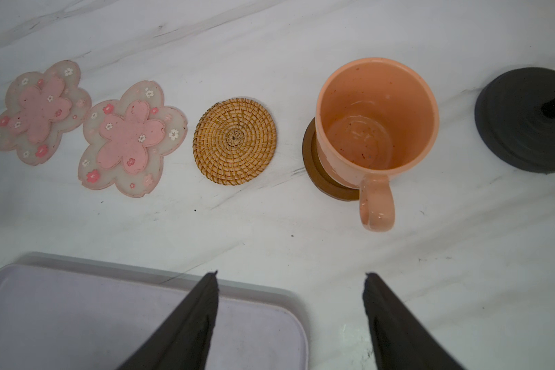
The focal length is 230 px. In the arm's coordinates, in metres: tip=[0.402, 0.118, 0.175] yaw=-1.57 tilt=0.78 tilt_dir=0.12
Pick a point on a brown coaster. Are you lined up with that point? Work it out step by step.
Brown coaster: pixel (326, 184)
Going straight down, the gripper lands at: (307, 260)
Gap right in the image ≈ 0.022 m
Gap up in the image ≈ 0.074 m
Image right, in the arm's axes = (cos(yaw), sin(yaw)) = (cos(-1.57), sin(-1.57)) = (0.001, -1.000)
Image up, in the arm's axes = (-sin(yaw), cos(yaw)) = (1.000, 0.001)
Move = gap right * image right + gap up * image up = 0.022 * (0.001, -1.000) + 0.074 * (1.000, 0.001) = (0.074, -0.022) m
New position = tip + move = (0.402, 0.118) + (0.074, -0.022) = (0.476, 0.096) m
Distance to move = sqrt(0.074^2 + (-0.022)^2) = 0.077 m
Lined up (within 0.02 m)? 0.077 >= 0.02, so no
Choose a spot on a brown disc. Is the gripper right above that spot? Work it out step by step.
Brown disc: pixel (235, 129)
Going straight down, the gripper lands at: (307, 260)
Gap right in the image ≈ -0.089 m
Gap up in the image ≈ 0.142 m
Image right, in the arm's axes = (cos(yaw), sin(yaw)) = (cos(-1.57), sin(-1.57)) = (0.001, -1.000)
Image up, in the arm's axes = (-sin(yaw), cos(yaw)) = (1.000, 0.001)
Move = gap right * image right + gap up * image up = -0.089 * (0.001, -1.000) + 0.142 * (1.000, 0.001) = (0.142, 0.089) m
New position = tip + move = (0.402, 0.118) + (0.142, 0.089) = (0.544, 0.207) m
Distance to move = sqrt(0.142^2 + 0.089^2) = 0.168 m
Lined up (within 0.02 m)? 0.168 >= 0.02, so no
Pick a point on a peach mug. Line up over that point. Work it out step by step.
Peach mug: pixel (377, 105)
Going straight down, the gripper lands at: (307, 260)
Gap right in the image ≈ 0.073 m
Gap up in the image ≈ 0.140 m
Image right, in the arm's axes = (cos(yaw), sin(yaw)) = (cos(-1.57), sin(-1.57)) = (0.001, -1.000)
Image up, in the arm's axes = (-sin(yaw), cos(yaw)) = (1.000, 0.001)
Move = gap right * image right + gap up * image up = 0.073 * (0.001, -1.000) + 0.140 * (1.000, 0.001) = (0.140, -0.073) m
New position = tip + move = (0.402, 0.118) + (0.140, -0.073) = (0.542, 0.045) m
Distance to move = sqrt(0.140^2 + (-0.073)^2) = 0.158 m
Already lined up (within 0.02 m)? 0.158 >= 0.02, so no
